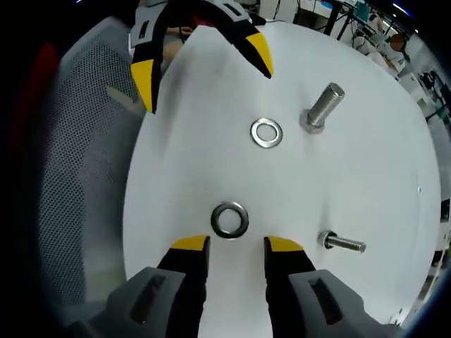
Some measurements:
Question: Looking at this photo, what's the depth of the small washer near column 227, row 205?
(A) 5 in
(B) 10 in
Answer: A

Question: What's the depth of the silver washer near column 263, row 121 in this frame?
(A) 18 in
(B) 11 in
(C) 30 in
(D) 6 in
Answer: D

